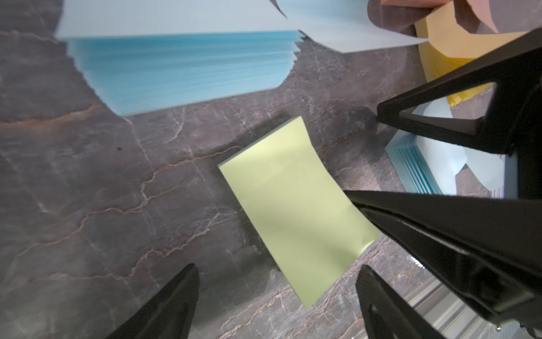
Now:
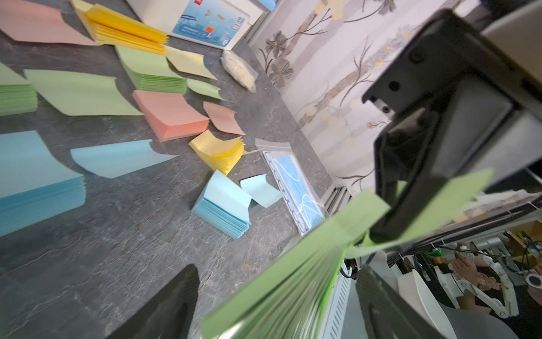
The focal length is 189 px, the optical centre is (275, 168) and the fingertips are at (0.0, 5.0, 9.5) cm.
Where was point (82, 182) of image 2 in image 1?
[293, 45]
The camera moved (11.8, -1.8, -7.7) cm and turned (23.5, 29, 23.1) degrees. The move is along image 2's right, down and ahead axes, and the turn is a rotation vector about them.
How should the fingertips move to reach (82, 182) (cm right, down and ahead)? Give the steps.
Match in image 1: (293, 45)
Lens distortion: small
Corrected for the turn = (293, 45) rotated by (-23.5, -29, -23.1) degrees = (164, 149)
Parallax in x = 164 - 82 = 82 px
Pixels from centre = 164 - 275 = -111 px
Depth = (focal length * move right - pixels from centre * move ahead) / parallax = (189 * 11.8 - (-111) * (-7.7)) / 82 = (2230.2 - 854.7) / 82 = 1375.5 / 82 = 16.8 cm
Right of the camera ~ -17.3 cm
Down from the camera ~ 1.2 cm
From the fingertips = (right, down, depth) - fingertips = (-17.3, 1.2, 16.8) - (0.0, 5.0, 9.5) = (-17.3, -3.8, 7.3) cm
Between the fingers? no
